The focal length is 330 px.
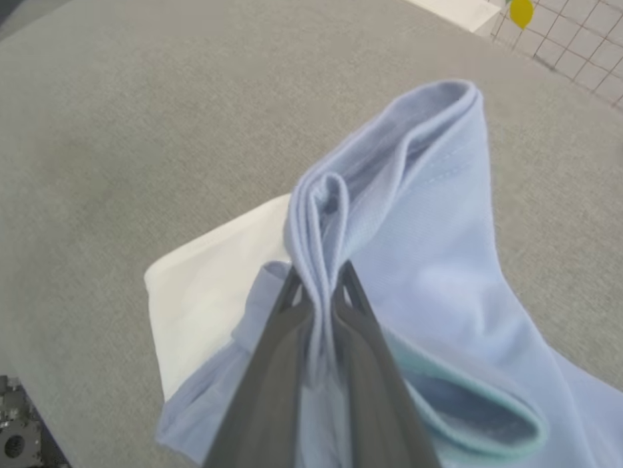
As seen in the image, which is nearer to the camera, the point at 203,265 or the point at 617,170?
the point at 203,265

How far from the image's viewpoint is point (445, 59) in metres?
0.30

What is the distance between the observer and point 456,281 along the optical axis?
181mm

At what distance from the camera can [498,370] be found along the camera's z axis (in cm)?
16.8

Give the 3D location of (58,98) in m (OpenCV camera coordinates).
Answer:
(-0.231, -0.124, 0.293)

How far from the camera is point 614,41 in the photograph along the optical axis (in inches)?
23.60

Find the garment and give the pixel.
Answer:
(417, 214)

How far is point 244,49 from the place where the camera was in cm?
30.7

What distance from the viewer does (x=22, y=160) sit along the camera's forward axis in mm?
268

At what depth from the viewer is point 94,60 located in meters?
0.31

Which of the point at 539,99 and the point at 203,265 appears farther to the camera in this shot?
the point at 539,99

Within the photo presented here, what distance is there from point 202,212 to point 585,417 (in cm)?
25.8

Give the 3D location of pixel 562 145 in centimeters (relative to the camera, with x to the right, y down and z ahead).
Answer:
(20.0, -7.0, 25.9)

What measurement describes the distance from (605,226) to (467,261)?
5.07 inches

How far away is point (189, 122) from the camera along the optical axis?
0.27 metres

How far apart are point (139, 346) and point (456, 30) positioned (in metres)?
0.39

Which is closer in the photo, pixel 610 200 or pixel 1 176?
pixel 610 200

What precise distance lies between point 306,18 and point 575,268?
320 mm
